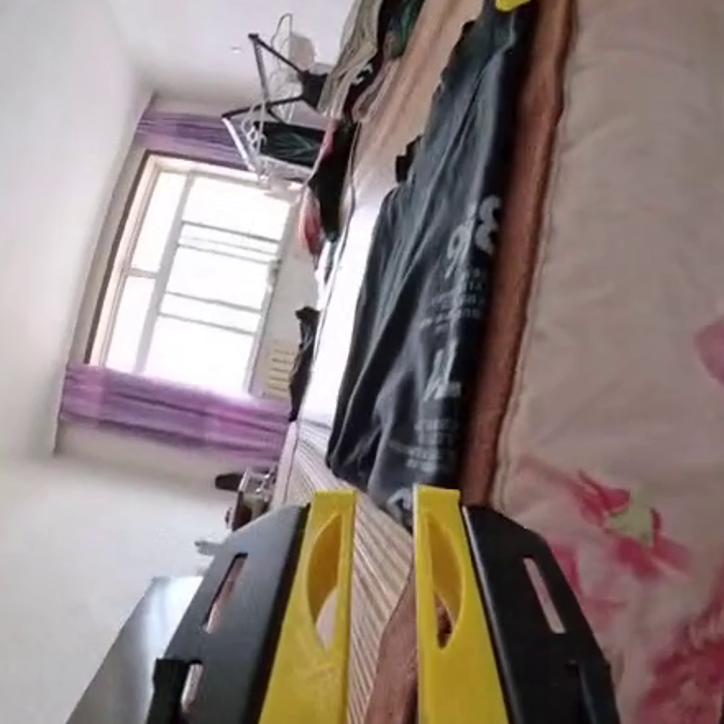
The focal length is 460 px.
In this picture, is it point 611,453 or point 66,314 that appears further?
point 66,314

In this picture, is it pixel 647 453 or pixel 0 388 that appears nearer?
pixel 647 453

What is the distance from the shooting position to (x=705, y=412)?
200mm

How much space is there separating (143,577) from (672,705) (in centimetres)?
261.6

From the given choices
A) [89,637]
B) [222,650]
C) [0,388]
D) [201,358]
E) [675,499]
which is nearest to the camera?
[222,650]

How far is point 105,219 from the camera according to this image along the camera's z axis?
13.224ft

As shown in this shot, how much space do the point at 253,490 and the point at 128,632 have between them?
111.1 centimetres

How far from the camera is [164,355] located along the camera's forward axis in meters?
4.199

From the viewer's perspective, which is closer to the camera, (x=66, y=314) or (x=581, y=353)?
(x=581, y=353)

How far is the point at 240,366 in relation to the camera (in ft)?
13.950

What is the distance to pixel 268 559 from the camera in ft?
0.295

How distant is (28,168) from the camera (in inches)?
112.39

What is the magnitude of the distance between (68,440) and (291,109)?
3382mm

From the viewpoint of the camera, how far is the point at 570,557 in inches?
8.48

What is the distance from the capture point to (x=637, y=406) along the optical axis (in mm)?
212

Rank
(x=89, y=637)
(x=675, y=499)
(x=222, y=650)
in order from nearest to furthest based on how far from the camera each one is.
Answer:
(x=222, y=650) < (x=675, y=499) < (x=89, y=637)

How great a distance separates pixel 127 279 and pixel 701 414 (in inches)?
187.52

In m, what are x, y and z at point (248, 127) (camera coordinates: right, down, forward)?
(-0.761, -1.647, 3.038)

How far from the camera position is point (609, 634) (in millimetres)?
199

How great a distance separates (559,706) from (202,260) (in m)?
4.640

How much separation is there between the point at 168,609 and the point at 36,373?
2701mm

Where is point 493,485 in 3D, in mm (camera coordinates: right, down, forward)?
(76, 68, 254)

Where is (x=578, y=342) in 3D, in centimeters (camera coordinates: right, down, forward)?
(11.4, -1.5, 23.5)
